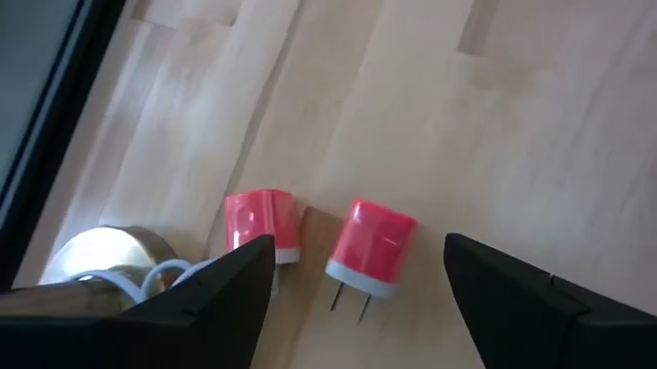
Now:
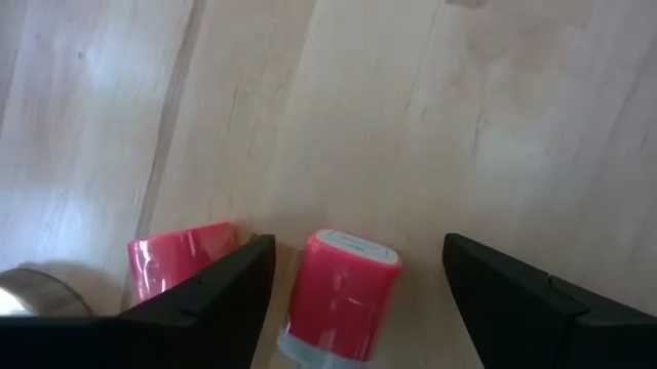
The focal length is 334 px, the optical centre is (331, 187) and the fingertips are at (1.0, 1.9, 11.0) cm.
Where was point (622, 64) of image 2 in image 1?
[581, 95]
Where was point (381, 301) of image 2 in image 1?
[403, 244]
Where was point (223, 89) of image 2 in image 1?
[297, 103]
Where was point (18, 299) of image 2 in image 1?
[137, 242]
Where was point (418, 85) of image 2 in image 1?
[436, 105]
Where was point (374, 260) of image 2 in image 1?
[400, 214]
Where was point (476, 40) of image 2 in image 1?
[479, 77]
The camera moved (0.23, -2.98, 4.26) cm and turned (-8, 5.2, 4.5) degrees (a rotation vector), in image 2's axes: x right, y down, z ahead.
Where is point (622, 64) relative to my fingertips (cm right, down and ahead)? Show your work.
In image 1: (581, 95)
Lens distortion: small
Without the rotation = (581, 95) rotated by (8, -5.2, -4.5) degrees = (538, 32)
Shift in x = 538 - 622 = -84 px
Pixels from centre = 538 - 331 = 207 px
Depth = (focal length · move right - pixels from centre · move ahead) / shift = (334 · 0.23 - 207 · 4.26) / (-84) = (76.82 - 881.82) / (-84) = -805 / (-84) = 9.6 cm
Right of the camera ≈ 8.5 cm
Down from the camera ≈ -3.6 cm
From the fingertips = (right, down, depth) - fingertips = (8.5, -3.6, 9.6) - (1.0, 1.9, 11.0) = (7.5, -5.5, -1.4) cm
Between the fingers? no
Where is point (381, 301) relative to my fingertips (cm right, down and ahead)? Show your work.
In image 1: (403, 244)
Lens distortion: small
Without the rotation = (403, 244) rotated by (8, -5.2, -4.5) degrees = (373, 192)
Shift in y = 192 - 301 = -109 px
Pixels from centre = 192 - 187 = 5 px
Depth = (focal length · move down - pixels from centre · move ahead) / shift = (334 · (-2.98) - 5 · 4.26) / (-109) = (-995.32 - 21.3) / (-109) = -1016.62 / (-109) = 9.3 cm
Right of the camera = (x - centre x) · depth / focal length = (381 - 331) · 9.3 / 334 = 1.4 cm
Down from the camera = (y - centre y) · depth / focal length = (301 - 187) · 9.3 / 334 = 3.2 cm
From the fingertips = (right, down, depth) - fingertips = (1.4, 3.2, 9.3) - (1.0, 1.9, 11.0) = (0.4, 1.3, -1.7) cm
Between the fingers? yes
